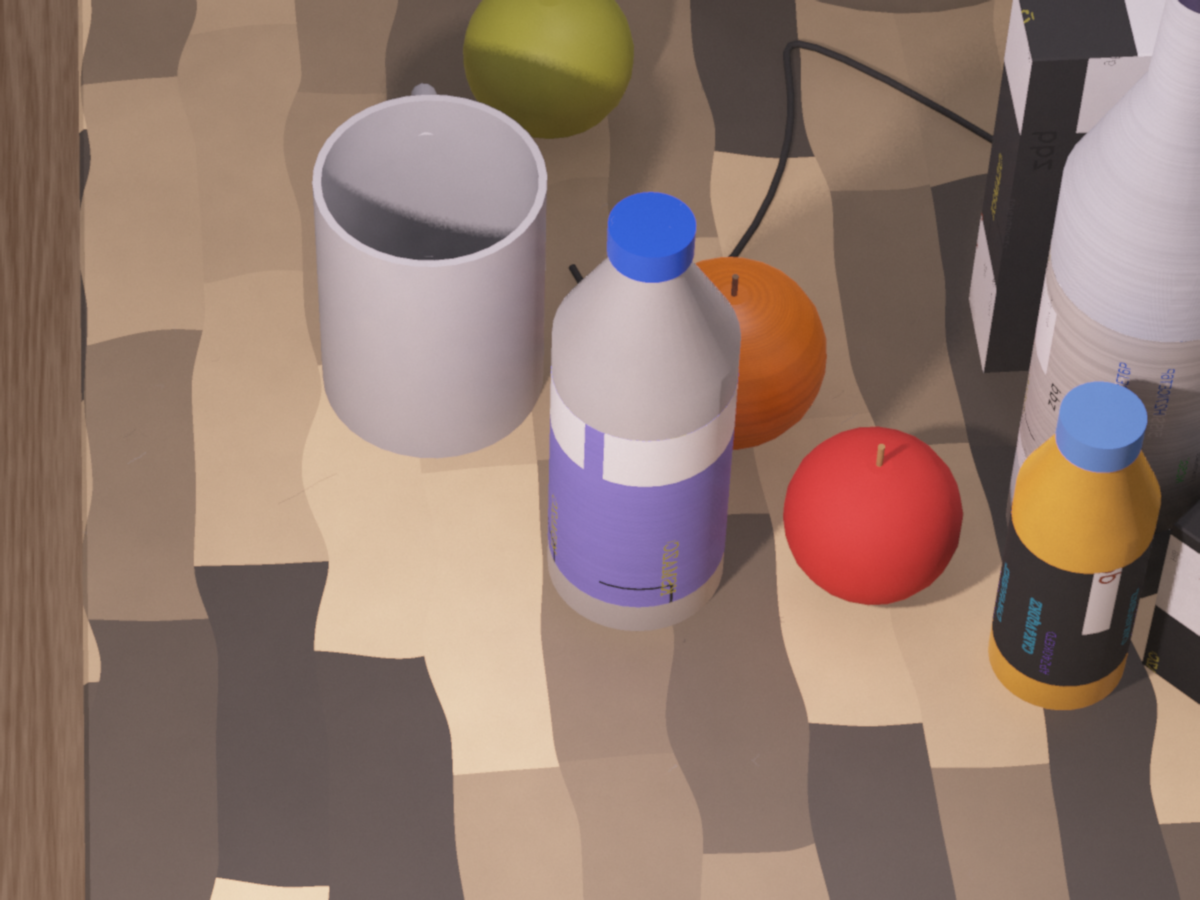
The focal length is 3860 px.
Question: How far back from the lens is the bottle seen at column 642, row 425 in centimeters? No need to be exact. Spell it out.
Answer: One hundred thirty-four centimetres.

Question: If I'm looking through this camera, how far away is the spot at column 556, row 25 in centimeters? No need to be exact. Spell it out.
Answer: One hundred fifty-five centimetres.

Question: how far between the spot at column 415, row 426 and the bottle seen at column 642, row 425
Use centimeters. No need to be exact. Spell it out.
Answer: Fifteen centimetres.

